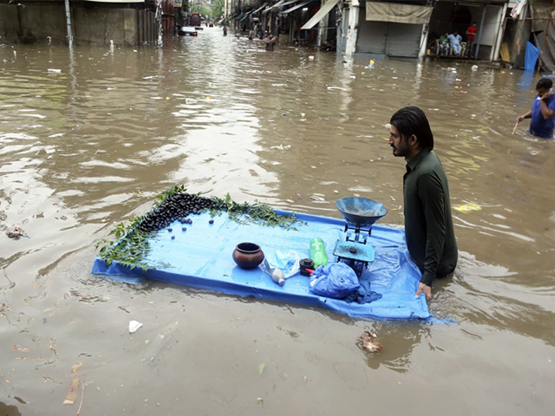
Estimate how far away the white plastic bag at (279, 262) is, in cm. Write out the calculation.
Edges: (260, 267), (299, 267)
Physical size ≈ 33.1 cm
Size in the image = 299 - 260 = 39 px
Focal length ≈ 430 px
Depth = focal length * physical size / size in the image = 430 * 33.1 / 39 = 364.9 cm
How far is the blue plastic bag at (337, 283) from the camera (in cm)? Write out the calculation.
Edges: (309, 284), (359, 284)
Physical size ≈ 38.9 cm
Size in the image = 359 - 309 = 50 px
Depth = focal length * physical size / size in the image = 430 * 38.9 / 50 = 334.5 cm
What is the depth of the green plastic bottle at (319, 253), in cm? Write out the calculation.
Edges: (314, 237), (321, 265)
Physical size ≈ 25.1 cm
Size in the image = sqrt((321 - 314)^2 + (265 - 237)^2) = 29 px
Depth = focal length * physical size / size in the image = 430 * 25.1 / 29 = 372.2 cm
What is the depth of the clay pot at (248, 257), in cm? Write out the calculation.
Edges: (232, 255), (264, 255)
Physical size ≈ 26.3 cm
Size in the image = 264 - 232 = 32 px
Depth = focal length * physical size / size in the image = 430 * 26.3 / 32 = 353.4 cm
